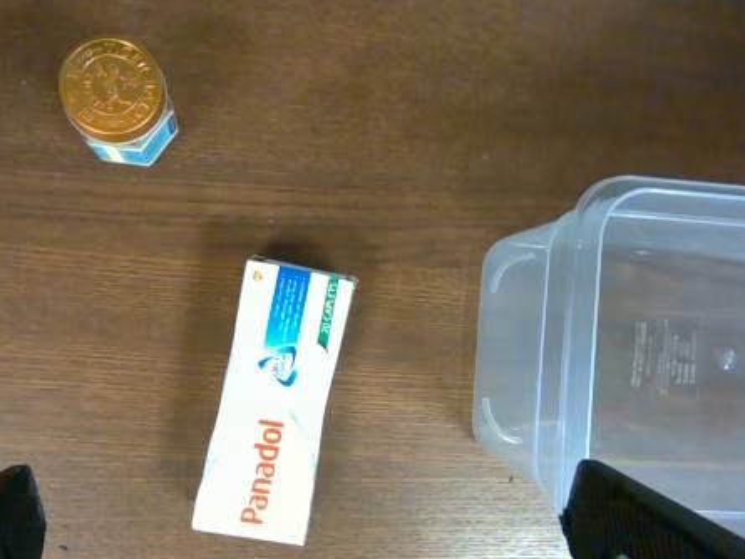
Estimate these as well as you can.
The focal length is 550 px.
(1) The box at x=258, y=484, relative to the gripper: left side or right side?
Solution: left
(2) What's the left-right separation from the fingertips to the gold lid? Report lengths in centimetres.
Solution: 7.6 cm left
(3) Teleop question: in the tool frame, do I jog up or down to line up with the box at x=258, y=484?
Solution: down
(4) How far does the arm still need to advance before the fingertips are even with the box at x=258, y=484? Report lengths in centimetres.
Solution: 10.5 cm
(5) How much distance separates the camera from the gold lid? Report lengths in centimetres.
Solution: 20.8 cm
